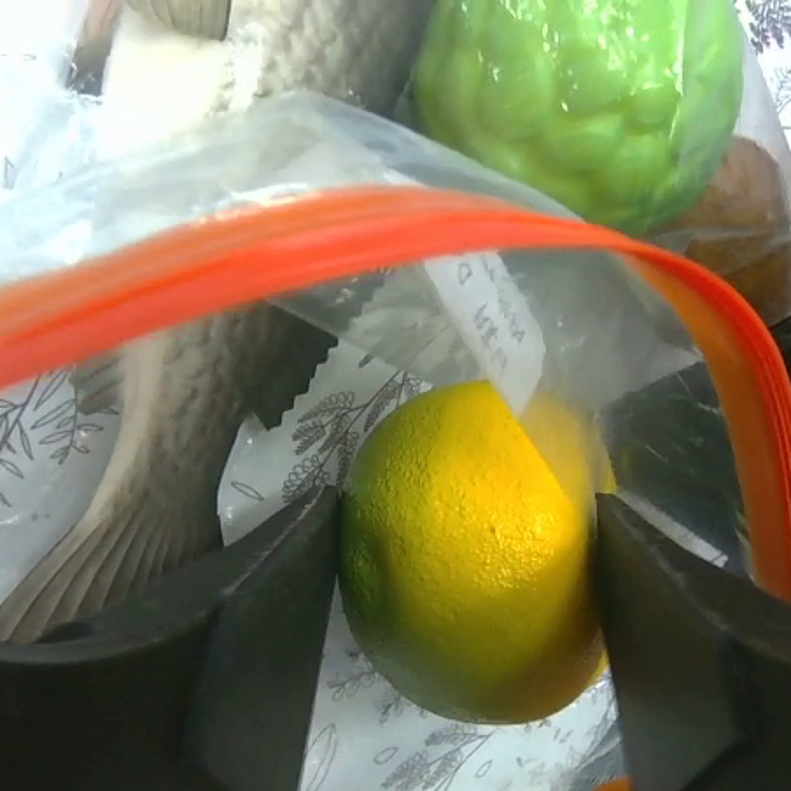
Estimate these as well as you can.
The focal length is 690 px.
> Which half of the picture would contain the light green fruit at pixel 580,97, right or left, after a flip that keeps the top and bottom edges where they are?
Left.
> Sweeping a ruler's edge top-to-bottom across the picture, which object does it meet first, the light green fruit at pixel 580,97 or the yellow lemon at pixel 469,546?
The light green fruit.
